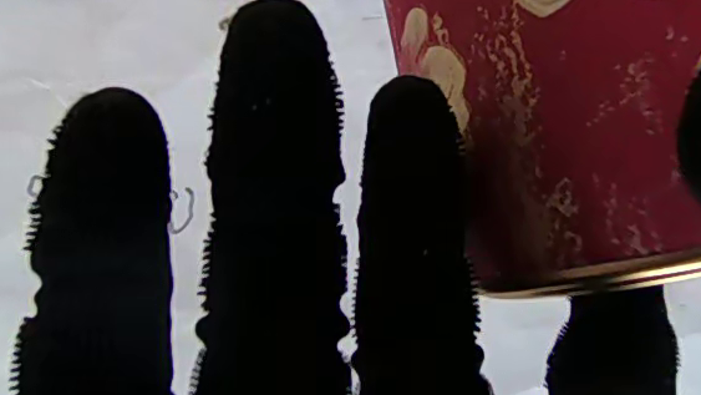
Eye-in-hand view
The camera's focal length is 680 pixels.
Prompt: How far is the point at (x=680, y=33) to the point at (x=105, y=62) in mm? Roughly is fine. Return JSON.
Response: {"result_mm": 295}

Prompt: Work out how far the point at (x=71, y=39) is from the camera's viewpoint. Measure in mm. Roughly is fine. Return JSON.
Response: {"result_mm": 332}

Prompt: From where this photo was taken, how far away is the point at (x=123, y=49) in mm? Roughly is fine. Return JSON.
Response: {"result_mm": 343}

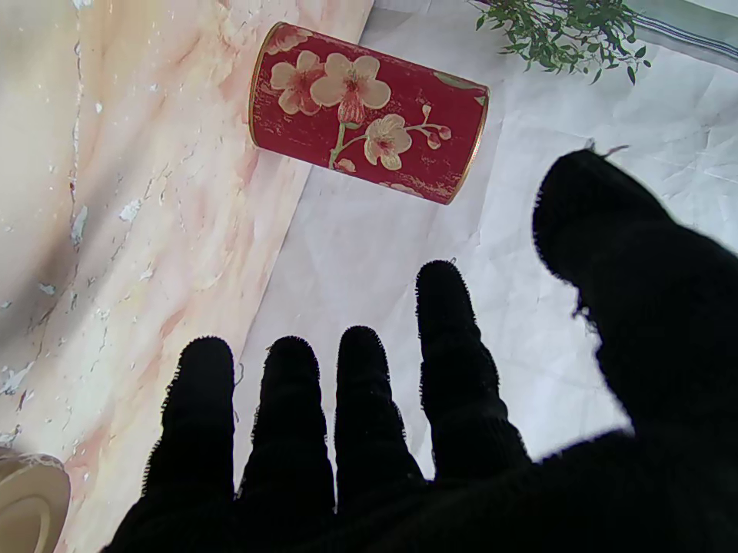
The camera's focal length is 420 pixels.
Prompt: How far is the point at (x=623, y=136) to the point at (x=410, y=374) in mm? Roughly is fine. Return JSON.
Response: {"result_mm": 507}

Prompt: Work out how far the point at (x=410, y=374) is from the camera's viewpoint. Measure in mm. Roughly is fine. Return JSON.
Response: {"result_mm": 526}

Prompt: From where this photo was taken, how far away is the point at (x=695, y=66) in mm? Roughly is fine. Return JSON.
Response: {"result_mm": 721}

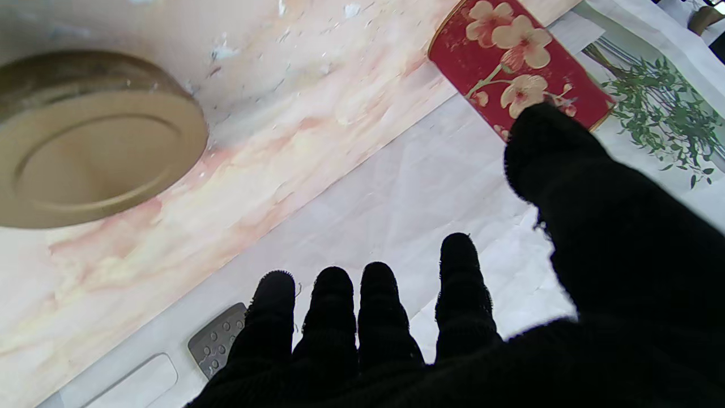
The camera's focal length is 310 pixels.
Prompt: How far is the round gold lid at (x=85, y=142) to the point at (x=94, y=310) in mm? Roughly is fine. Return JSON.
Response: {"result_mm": 250}

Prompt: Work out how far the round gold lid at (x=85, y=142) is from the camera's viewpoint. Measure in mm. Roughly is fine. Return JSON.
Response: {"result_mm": 117}

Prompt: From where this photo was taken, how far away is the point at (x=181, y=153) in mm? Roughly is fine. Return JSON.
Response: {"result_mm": 161}

